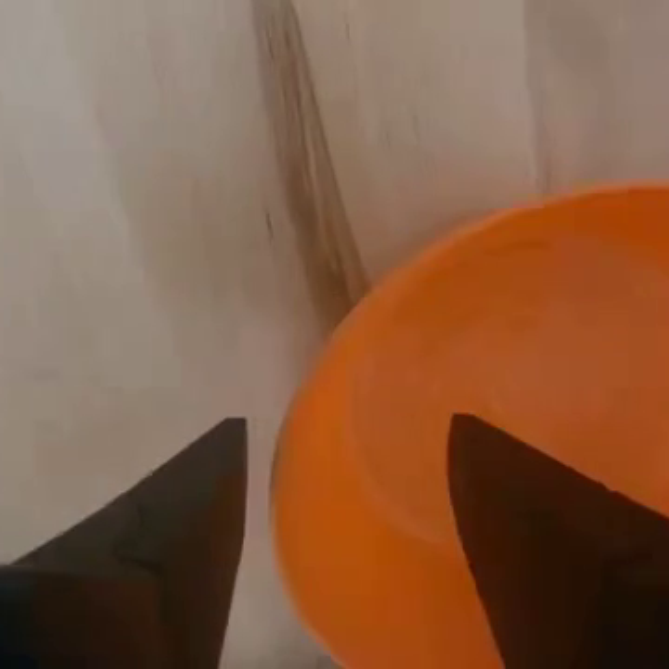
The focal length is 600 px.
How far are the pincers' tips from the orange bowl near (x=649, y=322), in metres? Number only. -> 0.073
